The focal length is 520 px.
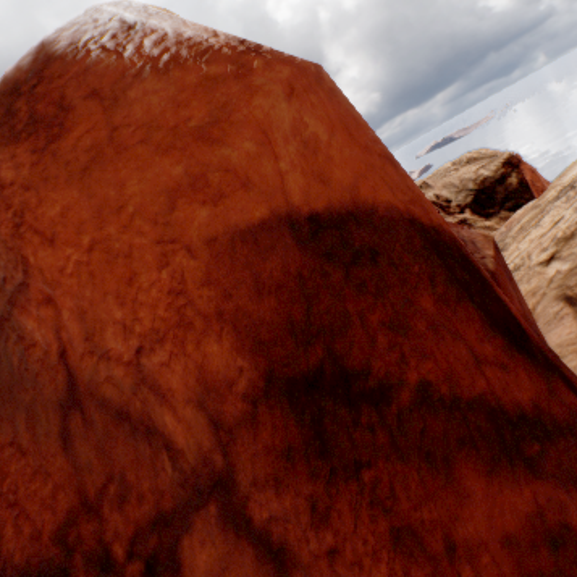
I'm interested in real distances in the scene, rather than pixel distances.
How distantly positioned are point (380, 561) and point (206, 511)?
1.82ft

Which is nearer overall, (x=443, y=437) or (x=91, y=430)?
(x=443, y=437)

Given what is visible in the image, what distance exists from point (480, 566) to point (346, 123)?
1441mm

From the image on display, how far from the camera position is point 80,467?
6.85 feet

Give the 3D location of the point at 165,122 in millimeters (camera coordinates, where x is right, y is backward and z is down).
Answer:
(-475, -1938, -654)

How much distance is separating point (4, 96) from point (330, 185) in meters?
1.65

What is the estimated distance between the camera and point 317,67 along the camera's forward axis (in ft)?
6.78

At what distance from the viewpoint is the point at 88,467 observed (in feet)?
6.75

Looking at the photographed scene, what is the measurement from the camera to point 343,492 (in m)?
1.44

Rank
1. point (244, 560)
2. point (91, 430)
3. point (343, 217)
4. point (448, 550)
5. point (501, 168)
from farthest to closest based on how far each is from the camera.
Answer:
point (501, 168)
point (91, 430)
point (343, 217)
point (244, 560)
point (448, 550)

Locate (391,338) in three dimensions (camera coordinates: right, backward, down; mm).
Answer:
(313, -1589, 137)

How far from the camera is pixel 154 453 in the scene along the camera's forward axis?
1.82 m

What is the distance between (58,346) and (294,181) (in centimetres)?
116

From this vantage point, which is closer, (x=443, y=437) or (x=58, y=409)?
(x=443, y=437)

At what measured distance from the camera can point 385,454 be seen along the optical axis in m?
1.45

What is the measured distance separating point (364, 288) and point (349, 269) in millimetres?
77

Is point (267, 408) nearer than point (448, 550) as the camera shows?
No

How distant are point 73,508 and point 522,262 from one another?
1602 centimetres

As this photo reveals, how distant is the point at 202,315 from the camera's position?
1.68m

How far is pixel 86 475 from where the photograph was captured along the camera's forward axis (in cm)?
207

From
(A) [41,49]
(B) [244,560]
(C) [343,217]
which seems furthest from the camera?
(A) [41,49]

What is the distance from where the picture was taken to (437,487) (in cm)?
143

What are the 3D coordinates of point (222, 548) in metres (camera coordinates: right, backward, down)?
(-0.19, -1.63, 0.73)
